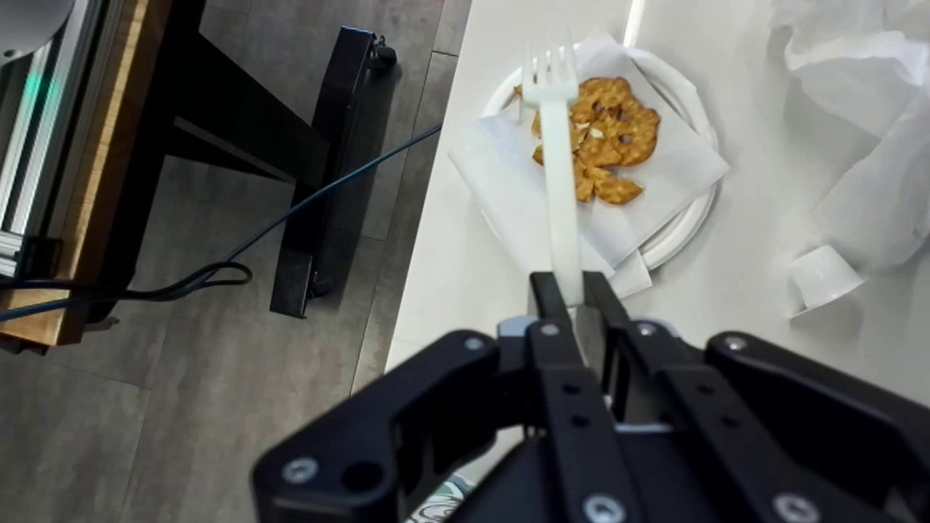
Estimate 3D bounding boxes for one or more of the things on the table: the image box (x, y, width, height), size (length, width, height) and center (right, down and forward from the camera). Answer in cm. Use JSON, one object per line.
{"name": "small white paper cup", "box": [788, 245, 77, 69], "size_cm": [3.1, 2.8, 2.6], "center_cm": [21.0, 0.9, 31.6]}

